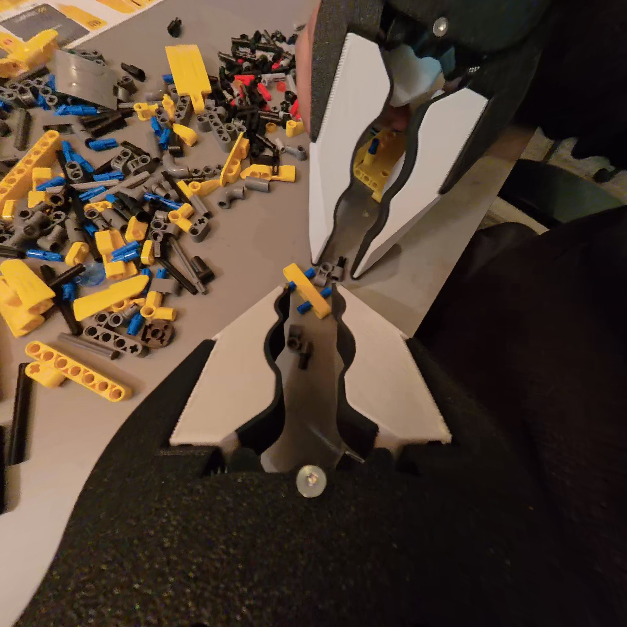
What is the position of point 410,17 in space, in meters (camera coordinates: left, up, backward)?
(-0.038, 0.117, -0.104)

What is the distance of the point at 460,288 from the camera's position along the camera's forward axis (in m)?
0.263

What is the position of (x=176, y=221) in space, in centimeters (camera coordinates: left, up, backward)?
(8.6, 5.7, -16.4)

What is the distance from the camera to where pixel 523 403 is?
0.161 metres

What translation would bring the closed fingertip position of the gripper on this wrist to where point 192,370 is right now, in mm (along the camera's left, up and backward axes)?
(38, -32, 71)

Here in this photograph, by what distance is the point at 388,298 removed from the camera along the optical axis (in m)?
0.173

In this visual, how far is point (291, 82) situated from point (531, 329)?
26.8 cm

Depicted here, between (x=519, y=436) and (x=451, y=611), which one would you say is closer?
(x=451, y=611)

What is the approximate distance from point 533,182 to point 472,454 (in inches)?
16.69

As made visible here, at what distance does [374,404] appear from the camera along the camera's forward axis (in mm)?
72

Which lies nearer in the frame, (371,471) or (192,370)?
(371,471)

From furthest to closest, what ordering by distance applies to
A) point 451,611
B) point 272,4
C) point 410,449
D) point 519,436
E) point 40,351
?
point 272,4
point 519,436
point 40,351
point 410,449
point 451,611

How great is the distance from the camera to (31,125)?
0.181 metres

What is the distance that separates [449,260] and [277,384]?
0.166 meters

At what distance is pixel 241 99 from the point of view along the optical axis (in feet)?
0.670

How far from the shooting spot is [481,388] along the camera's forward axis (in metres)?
0.186

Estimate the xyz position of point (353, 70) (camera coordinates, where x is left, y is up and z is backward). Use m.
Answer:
(-0.017, 0.105, -0.113)

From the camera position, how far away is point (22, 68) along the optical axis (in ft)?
0.635

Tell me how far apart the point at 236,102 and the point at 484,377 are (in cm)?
27.8

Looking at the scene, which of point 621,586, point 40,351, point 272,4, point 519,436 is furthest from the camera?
point 272,4

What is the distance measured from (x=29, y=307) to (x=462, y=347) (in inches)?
11.00

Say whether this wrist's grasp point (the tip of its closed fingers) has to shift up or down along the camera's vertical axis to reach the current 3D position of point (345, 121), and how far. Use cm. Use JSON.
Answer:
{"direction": "up", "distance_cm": 7.5}

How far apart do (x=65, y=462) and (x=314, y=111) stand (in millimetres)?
203

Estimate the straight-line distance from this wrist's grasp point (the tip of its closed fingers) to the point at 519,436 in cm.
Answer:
14.9

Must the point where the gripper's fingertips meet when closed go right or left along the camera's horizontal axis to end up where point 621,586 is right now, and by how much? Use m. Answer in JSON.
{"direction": "right", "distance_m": 0.119}

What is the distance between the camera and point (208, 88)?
0.643ft

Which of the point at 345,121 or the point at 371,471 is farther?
the point at 345,121
